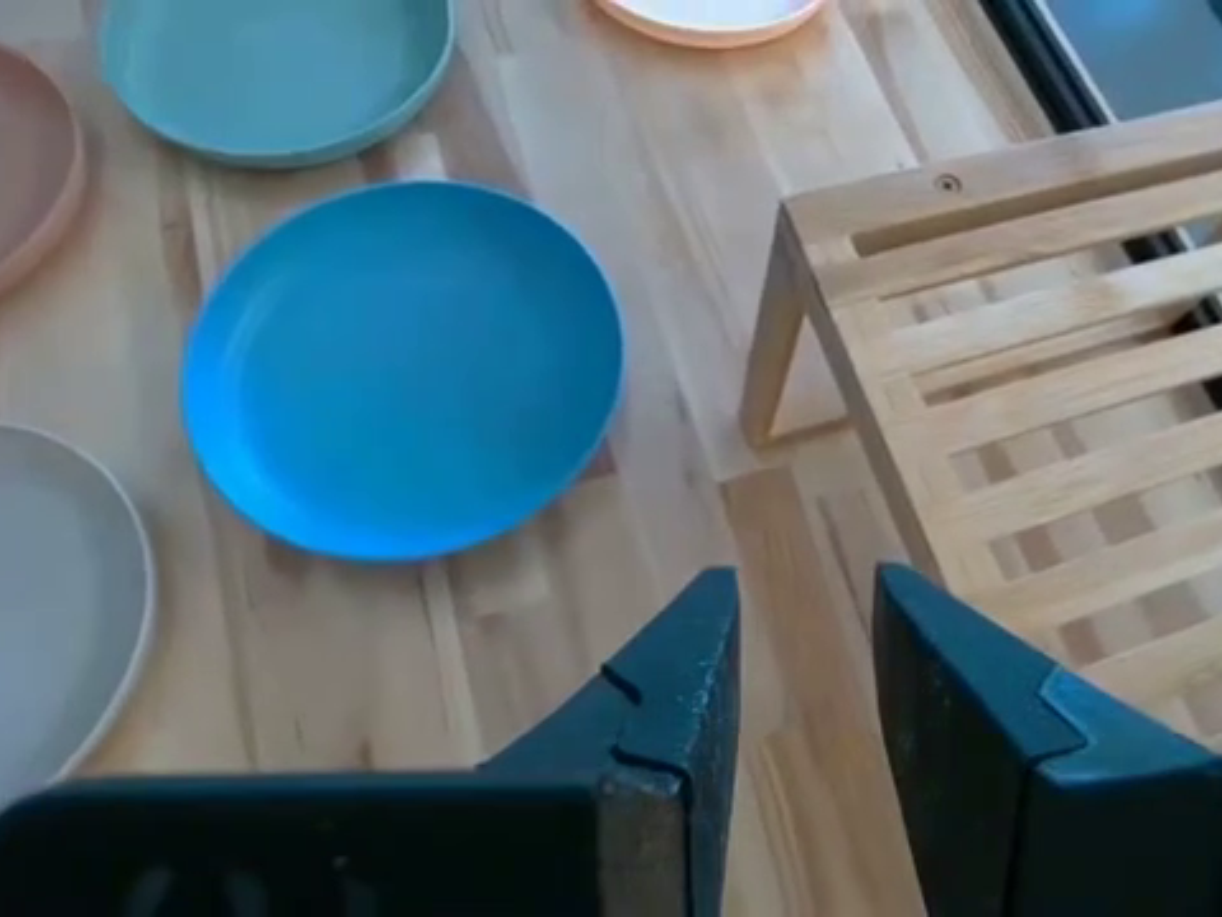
If the beige plate located at <24, 536> were slid straight up to the top edge of the photo, would it still be in the right half? no
Right or left: which direction should I push the blue plate located at <403, 352> to close its gap with the photo's centre line? right
